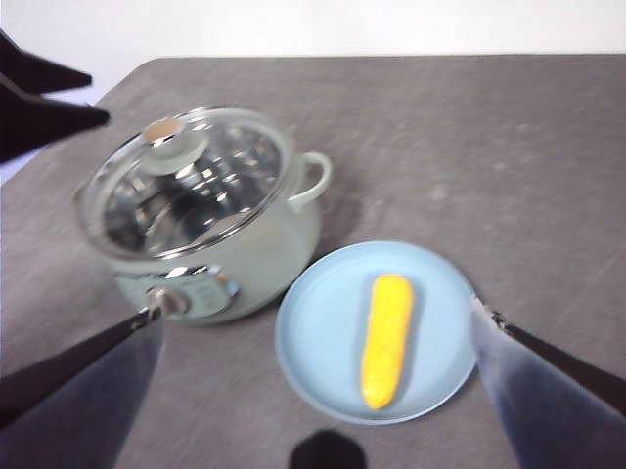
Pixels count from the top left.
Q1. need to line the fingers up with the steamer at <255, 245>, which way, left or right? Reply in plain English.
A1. To grasp the steamer at <255, 245>, the jaws have to slide left.

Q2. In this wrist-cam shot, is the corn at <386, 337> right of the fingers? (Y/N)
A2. Y

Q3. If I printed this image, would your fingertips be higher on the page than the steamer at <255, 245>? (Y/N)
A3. N.

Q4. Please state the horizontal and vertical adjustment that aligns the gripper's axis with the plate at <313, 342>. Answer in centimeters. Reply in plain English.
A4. Aligning the claw with the plate at <313, 342> in the gripper frame takes 0.7 centimeters to the left and 19.7 centimeters down.

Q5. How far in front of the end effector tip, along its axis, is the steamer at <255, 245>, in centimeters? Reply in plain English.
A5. The along-axis distance from the fingertips to the steamer at <255, 245> works out to 27.3 centimeters.

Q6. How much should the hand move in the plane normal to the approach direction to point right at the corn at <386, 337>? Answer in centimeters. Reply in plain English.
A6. To center the corn at <386, 337> on the tool axis, the gripper moves 6.1 centimeters to the right and 16.3 centimeters down.

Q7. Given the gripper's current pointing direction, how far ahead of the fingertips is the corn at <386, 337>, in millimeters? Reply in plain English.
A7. Projected onto the approach axis, the distance from the fingertips to the corn at <386, 337> comes to 226 millimeters.

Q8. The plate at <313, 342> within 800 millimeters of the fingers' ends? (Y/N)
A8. Y

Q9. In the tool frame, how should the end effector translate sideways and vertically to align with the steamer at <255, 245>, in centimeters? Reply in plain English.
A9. In the gripper frame, pointing the fingers straight at the steamer at <255, 245> calls for a shift of 6.1 centimeters to the left and 9.1 centimeters down.

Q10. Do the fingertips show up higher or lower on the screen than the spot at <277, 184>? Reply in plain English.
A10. In the image, the fingertips appear lower than the spot at <277, 184>.

